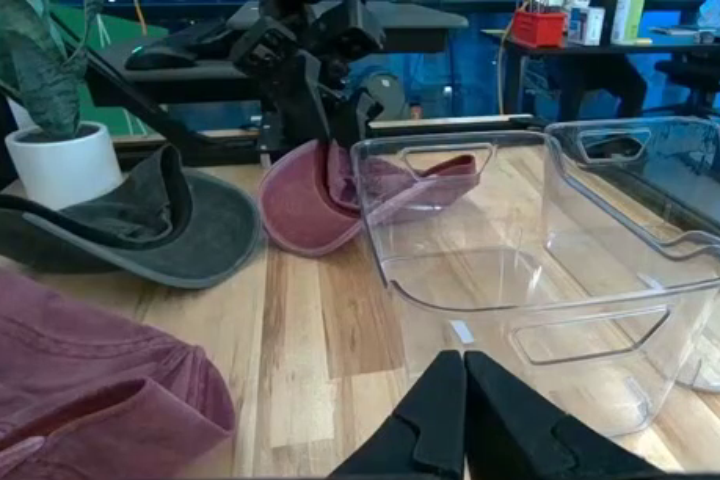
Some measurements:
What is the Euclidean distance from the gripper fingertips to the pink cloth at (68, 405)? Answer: Approx. 0.216 meters
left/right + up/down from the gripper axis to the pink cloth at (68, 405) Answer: Left 0.173 meters / down 0.079 meters
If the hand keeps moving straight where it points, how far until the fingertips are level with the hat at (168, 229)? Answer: Approx. 0.359 meters
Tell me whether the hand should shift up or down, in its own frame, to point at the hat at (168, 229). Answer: Down
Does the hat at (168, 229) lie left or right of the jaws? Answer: Left
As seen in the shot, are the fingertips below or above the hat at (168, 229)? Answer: Below
